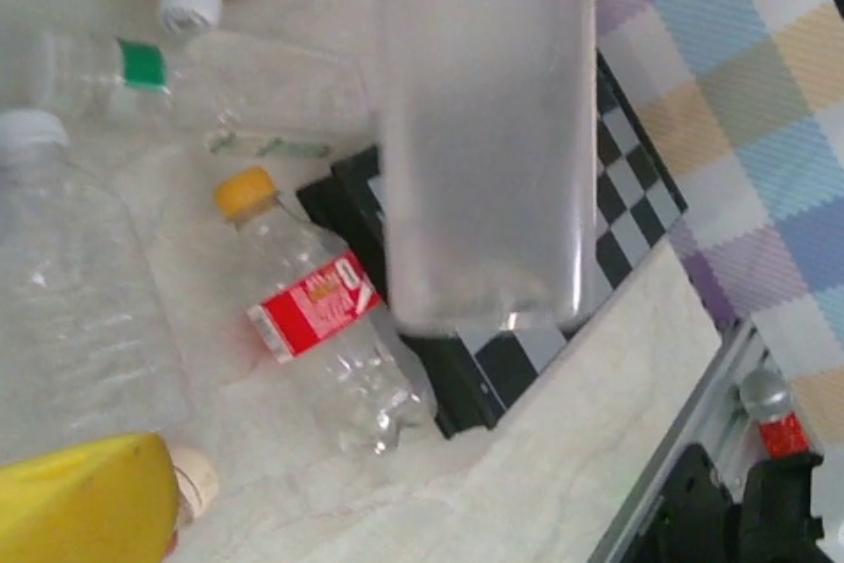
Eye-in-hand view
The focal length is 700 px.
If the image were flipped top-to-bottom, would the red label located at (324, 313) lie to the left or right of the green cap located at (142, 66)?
Right

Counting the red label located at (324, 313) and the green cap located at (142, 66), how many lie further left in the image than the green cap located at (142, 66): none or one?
None

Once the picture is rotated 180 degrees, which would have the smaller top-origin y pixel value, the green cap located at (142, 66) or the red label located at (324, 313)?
The red label

